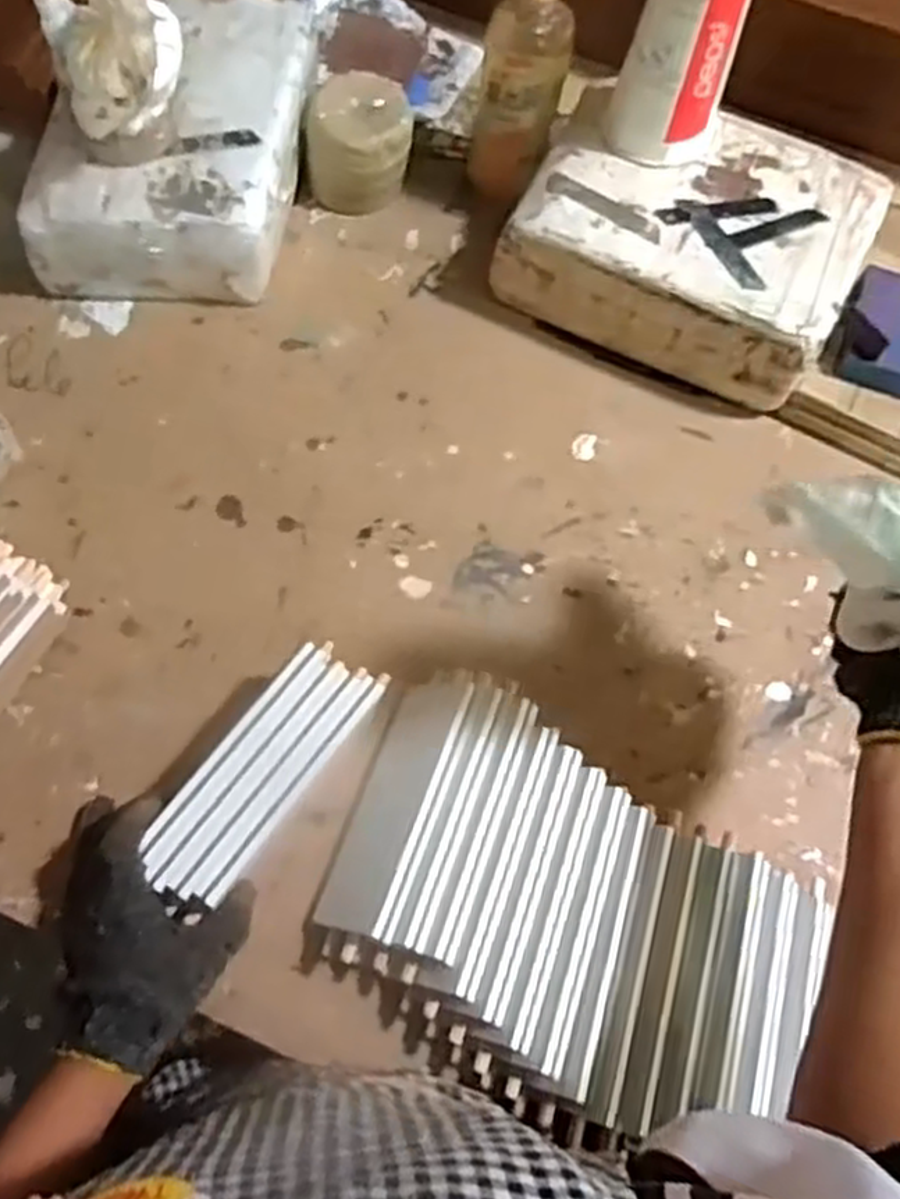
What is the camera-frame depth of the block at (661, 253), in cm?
82.2
